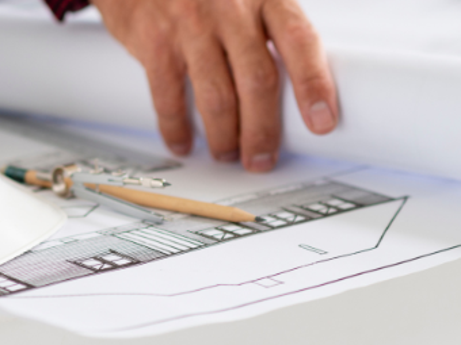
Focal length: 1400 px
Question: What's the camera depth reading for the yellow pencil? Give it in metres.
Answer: 0.794

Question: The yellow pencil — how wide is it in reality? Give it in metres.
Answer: 0.008

